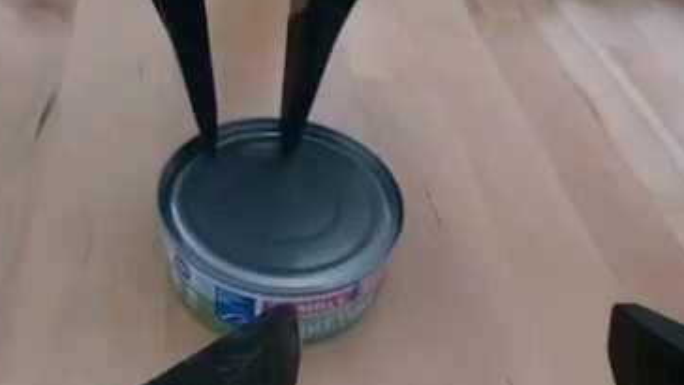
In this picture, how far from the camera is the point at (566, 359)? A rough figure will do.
22 cm.
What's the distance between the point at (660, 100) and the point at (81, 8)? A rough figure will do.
34 cm.
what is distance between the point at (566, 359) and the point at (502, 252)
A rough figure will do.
5 cm.
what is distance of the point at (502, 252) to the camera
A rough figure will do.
26 cm.
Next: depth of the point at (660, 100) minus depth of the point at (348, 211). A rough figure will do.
16 cm.
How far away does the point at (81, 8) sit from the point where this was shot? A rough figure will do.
34 cm.
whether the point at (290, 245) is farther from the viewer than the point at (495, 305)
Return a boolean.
False
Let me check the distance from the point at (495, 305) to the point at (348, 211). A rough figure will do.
7 cm.
